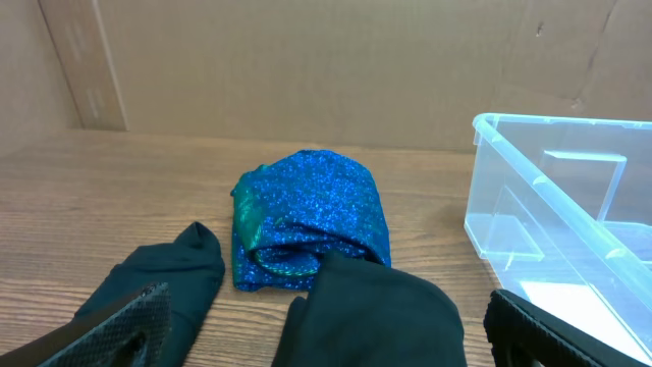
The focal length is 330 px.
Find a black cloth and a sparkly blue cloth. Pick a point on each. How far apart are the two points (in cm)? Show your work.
Black cloth: pixel (377, 319), depth ≈ 23.0 cm
Sparkly blue cloth: pixel (307, 200), depth ≈ 32.0 cm
Difference in the image plane ≈ 9.6 cm
Depth difference = 32.0 - 23.0 = 9.0 cm
Distance = sqrt(difference in the image plane^2 + depth difference^2) = sqrt(9.6^2 + 9.0^2) = 13.2 cm
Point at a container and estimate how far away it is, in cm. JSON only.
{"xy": [557, 219], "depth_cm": 23.0}
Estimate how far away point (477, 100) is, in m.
0.57
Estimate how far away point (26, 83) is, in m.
0.56
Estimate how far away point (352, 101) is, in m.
0.59
